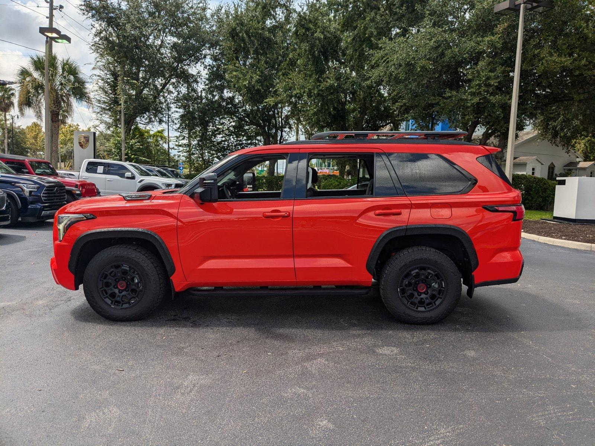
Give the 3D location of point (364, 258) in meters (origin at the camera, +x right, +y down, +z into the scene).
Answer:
(0.68, 0.36, 4.15)

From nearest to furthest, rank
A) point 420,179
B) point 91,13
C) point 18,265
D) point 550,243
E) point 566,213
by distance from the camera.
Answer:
point 420,179 → point 18,265 → point 550,243 → point 566,213 → point 91,13

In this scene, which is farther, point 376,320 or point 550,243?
point 550,243

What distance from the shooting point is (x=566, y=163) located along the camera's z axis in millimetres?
46156

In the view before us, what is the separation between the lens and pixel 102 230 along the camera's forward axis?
164 inches

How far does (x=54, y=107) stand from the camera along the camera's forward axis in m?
29.9

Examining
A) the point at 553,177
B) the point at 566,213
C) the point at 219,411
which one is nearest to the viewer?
the point at 219,411

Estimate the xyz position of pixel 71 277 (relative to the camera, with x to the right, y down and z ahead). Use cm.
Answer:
(-237, 58, 430)

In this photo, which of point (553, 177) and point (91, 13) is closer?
point (91, 13)

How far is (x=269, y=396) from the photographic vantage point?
290 cm

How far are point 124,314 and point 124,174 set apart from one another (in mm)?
13969

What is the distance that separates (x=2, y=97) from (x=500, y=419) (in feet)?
223

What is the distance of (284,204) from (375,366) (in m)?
1.77

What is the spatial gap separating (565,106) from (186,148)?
2728cm

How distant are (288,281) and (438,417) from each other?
1962 millimetres

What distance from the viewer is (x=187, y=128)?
31797mm

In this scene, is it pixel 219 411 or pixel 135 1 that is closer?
pixel 219 411

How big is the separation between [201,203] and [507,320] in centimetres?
354

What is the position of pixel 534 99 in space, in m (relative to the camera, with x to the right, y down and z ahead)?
(10.83, -5.65, 18.72)

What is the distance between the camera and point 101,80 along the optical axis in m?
31.0

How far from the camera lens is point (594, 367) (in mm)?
3430

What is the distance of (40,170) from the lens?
13.6 metres

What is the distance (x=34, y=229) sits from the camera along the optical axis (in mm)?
10992
